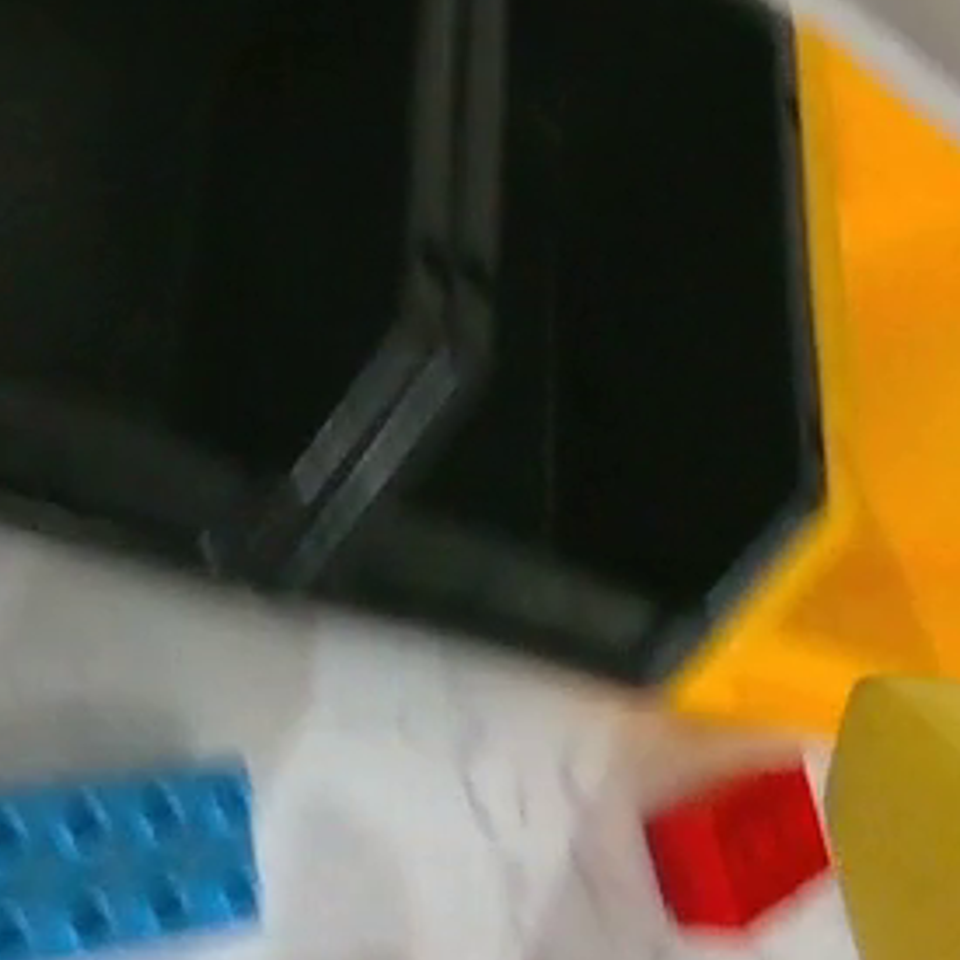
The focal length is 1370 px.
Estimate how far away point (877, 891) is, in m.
0.088
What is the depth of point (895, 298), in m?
0.442
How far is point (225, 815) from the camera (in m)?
0.259
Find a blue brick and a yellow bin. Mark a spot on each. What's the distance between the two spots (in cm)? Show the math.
Blue brick: at (96, 864), depth ≈ 24.1 cm
Yellow bin: at (933, 567), depth ≈ 40.5 cm
Offset in the image plane ≈ 22.7 cm
Depth offset = 40.5 − 24.1 = 16.4 cm
Straight-line distance = √(offset in the image plane² + depth offset²) = √(22.7² + 16.4²) = 28.0 cm
